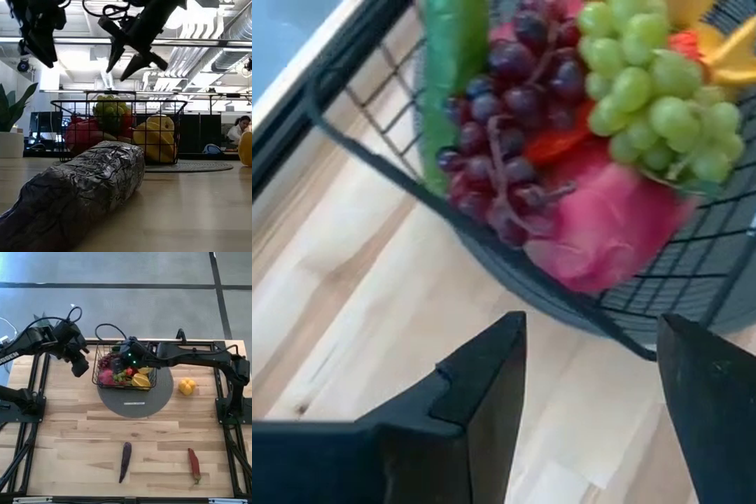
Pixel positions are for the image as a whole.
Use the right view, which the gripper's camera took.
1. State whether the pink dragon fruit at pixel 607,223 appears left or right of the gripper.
right
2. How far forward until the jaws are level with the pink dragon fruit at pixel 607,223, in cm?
about 15.0 centimetres
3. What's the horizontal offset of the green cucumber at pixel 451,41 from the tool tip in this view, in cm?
left by 6.7 centimetres
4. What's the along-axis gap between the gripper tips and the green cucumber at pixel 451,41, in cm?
about 16.3 centimetres
